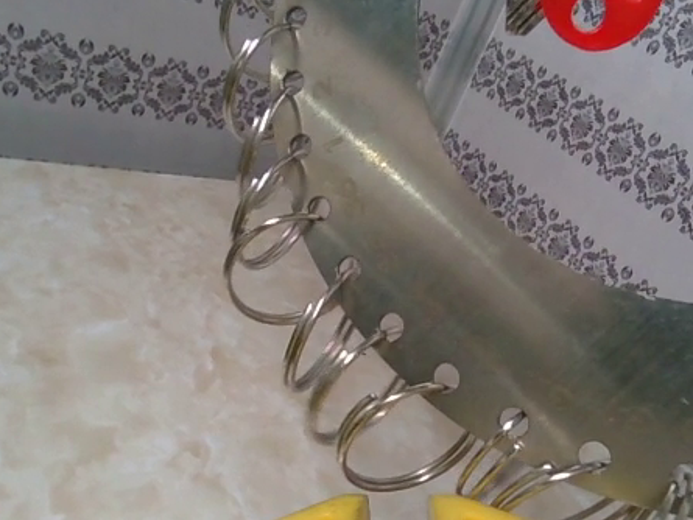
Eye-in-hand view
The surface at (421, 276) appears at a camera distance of 9cm.
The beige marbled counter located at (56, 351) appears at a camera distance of 41cm.
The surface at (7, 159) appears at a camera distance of 59cm.
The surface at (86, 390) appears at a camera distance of 39cm.
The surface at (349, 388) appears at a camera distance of 48cm.
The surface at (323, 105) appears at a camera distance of 10cm.
